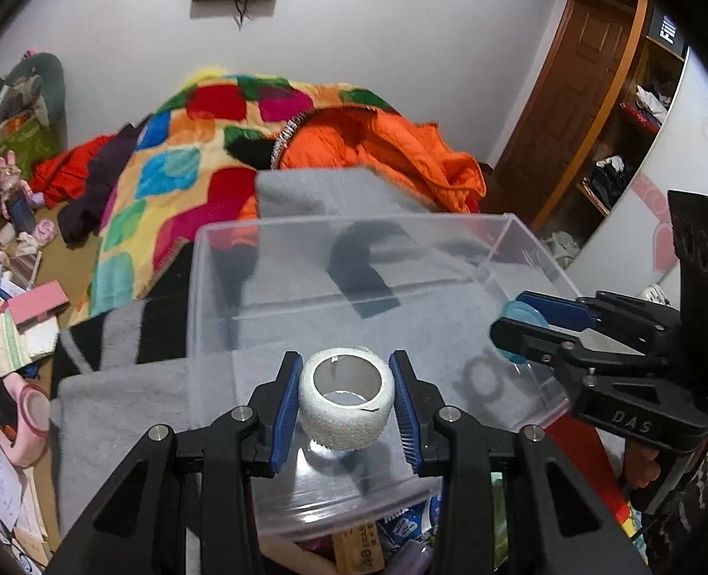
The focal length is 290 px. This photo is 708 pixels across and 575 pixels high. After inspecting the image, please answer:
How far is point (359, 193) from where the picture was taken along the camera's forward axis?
13.64 inches

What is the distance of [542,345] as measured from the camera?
0.397ft

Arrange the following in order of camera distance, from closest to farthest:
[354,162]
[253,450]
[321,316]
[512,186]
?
[253,450], [321,316], [354,162], [512,186]

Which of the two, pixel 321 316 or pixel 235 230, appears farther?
pixel 321 316

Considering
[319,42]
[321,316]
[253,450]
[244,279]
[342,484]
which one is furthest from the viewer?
[319,42]

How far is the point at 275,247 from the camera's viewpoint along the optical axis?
177 millimetres

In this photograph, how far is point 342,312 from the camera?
222 mm

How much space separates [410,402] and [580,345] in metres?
0.10

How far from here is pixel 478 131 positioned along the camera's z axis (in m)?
1.89

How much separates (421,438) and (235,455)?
0.05 metres

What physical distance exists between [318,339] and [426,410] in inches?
5.19

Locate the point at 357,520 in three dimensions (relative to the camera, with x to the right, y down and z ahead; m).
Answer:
(0.002, 0.077, 0.072)

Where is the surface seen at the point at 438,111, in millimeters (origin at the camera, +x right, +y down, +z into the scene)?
(597, -1225, 1663)

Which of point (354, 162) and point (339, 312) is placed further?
point (354, 162)

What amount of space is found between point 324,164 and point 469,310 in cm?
29.2

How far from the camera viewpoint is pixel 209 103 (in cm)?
50.9

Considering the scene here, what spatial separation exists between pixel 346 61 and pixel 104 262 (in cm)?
155.7

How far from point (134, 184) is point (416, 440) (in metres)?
0.58

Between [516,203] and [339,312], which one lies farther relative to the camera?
[516,203]

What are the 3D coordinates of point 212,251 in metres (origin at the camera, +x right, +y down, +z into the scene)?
(-0.086, -0.022, 0.160)

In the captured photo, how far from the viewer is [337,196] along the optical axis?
318 mm

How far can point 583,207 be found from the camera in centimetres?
113.4

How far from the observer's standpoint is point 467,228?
22.1 centimetres
